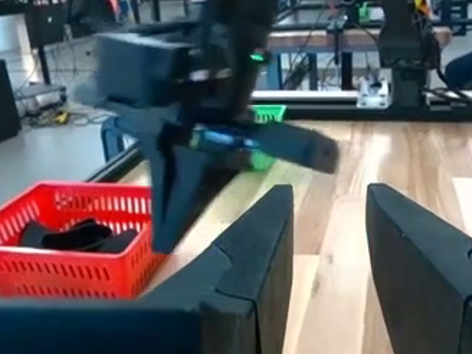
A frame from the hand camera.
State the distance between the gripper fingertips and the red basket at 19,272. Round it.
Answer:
34 cm
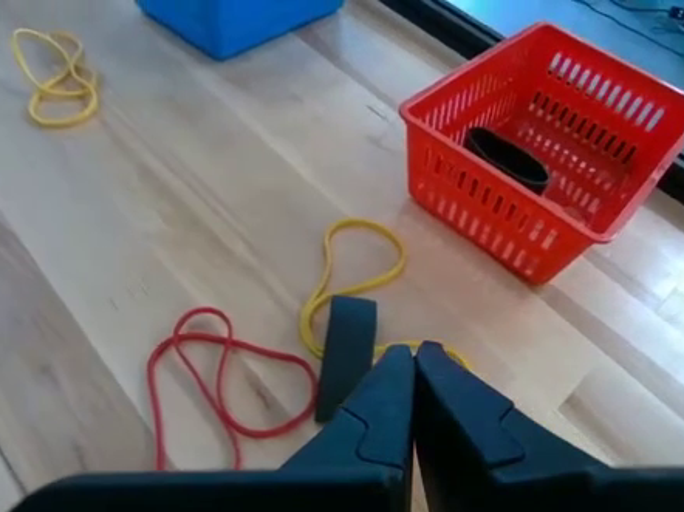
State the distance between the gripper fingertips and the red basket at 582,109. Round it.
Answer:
28 cm
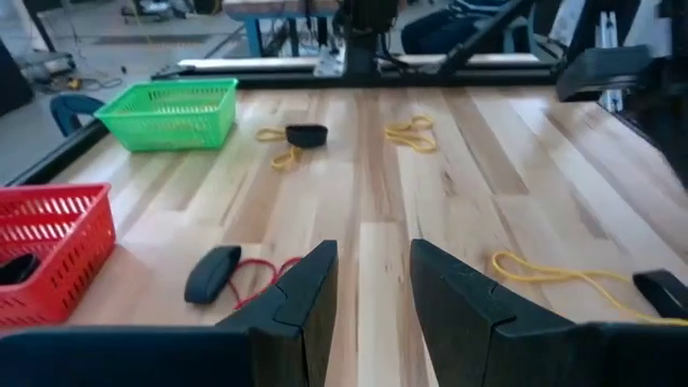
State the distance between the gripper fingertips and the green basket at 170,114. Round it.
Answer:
39 cm
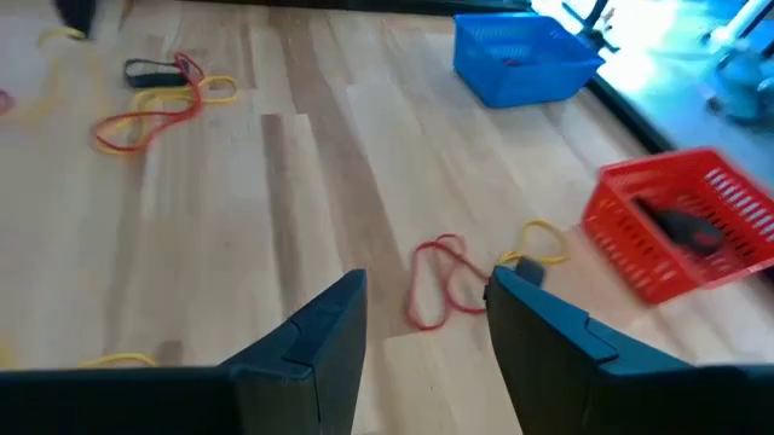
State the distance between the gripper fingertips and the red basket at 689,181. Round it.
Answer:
39 cm
